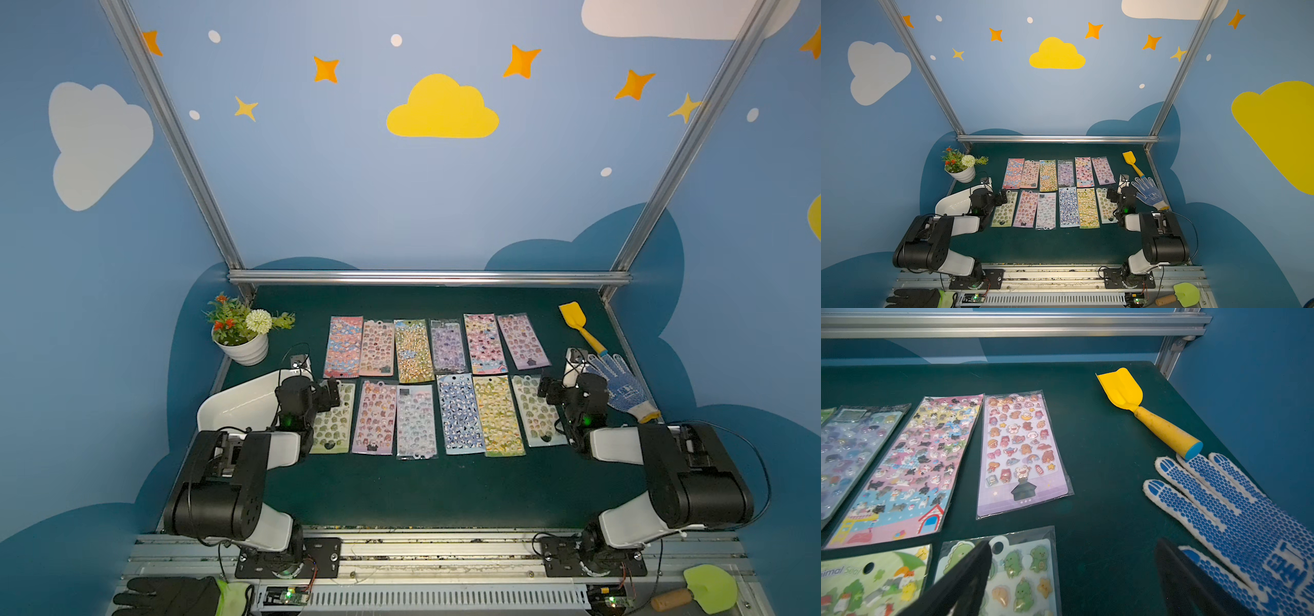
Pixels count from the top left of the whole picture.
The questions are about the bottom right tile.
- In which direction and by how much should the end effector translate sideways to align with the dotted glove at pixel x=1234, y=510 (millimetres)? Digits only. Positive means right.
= +180
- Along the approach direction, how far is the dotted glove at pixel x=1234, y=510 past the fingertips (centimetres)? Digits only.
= 8.5
